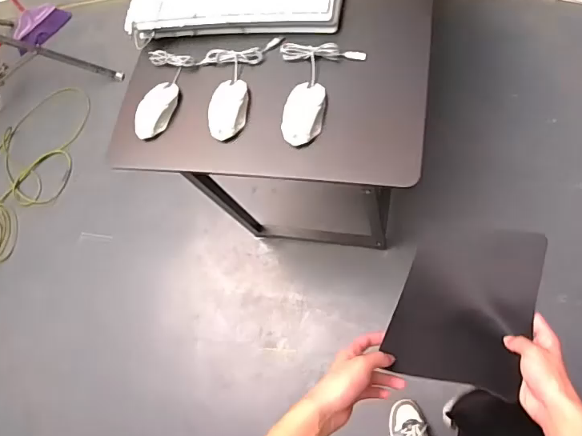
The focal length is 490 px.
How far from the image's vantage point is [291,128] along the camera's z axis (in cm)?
82.2

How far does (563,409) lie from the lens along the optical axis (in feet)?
1.359

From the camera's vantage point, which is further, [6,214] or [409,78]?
[6,214]

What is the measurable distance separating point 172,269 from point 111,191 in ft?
1.358

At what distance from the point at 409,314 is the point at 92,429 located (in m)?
1.406

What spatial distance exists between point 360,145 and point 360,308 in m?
0.780

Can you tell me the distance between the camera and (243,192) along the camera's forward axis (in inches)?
65.54

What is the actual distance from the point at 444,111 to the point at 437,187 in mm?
281

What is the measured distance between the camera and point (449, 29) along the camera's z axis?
65.33 inches

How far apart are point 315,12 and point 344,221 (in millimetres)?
762

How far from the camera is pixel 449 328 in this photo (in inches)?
22.00

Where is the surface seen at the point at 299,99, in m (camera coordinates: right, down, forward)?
(0.012, -0.205, 0.831)

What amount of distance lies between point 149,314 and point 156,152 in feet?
2.606

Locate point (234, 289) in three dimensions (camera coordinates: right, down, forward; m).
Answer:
(-0.182, 0.225, 1.544)

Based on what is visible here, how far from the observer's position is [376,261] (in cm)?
151.3

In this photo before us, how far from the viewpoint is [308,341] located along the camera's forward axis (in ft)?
4.881

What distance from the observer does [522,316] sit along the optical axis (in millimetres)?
525

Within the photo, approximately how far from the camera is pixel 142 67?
0.936 meters

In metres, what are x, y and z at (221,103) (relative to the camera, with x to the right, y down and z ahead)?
(-0.128, -0.207, 0.869)
